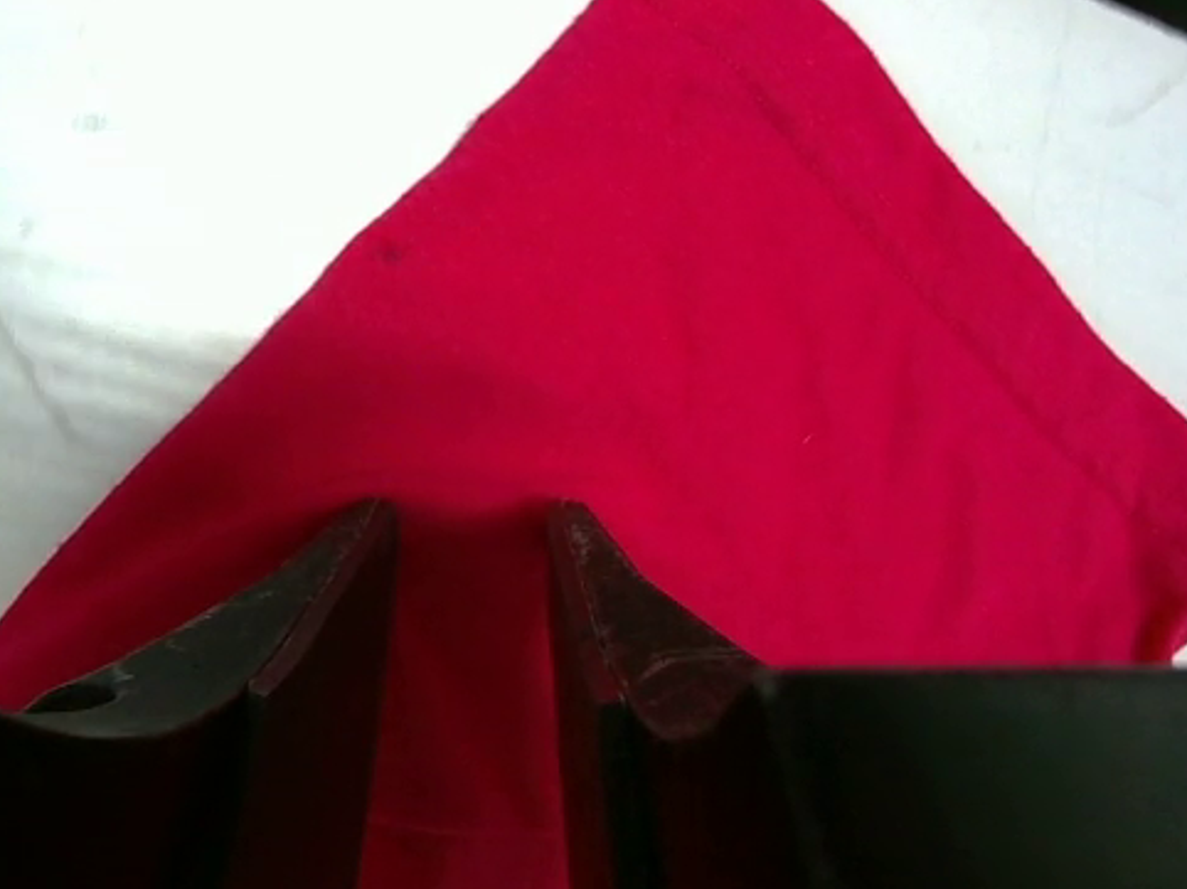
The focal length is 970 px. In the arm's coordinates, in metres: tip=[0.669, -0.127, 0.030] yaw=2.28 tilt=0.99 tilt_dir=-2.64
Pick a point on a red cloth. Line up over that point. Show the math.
Red cloth: at (698, 294)
Going straight down, the gripper lands at: (450, 519)
Offset right in the image ≈ 0.043 m
Offset up in the image ≈ 0.039 m
Image right, in the arm's axes = (cos(yaw), sin(yaw)) = (cos(2.28), sin(2.28)) = (-0.651, 0.759)
Image up, in the arm's axes = (-sin(yaw), cos(yaw)) = (-0.759, -0.651)
Move = offset right × image right + offset up × image up = 0.043 × (-0.651, 0.759) + 0.039 × (-0.759, -0.651) = (-0.058, 0.007) m
New position = tip + move = (0.669, -0.127) + (-0.058, 0.007) = (0.611, -0.120) m
Distance to move = √((-0.058)² + 0.007²) = 0.058 m
Already lined up (within 0.02 m)? 0.058 ≥ 0.02, so no
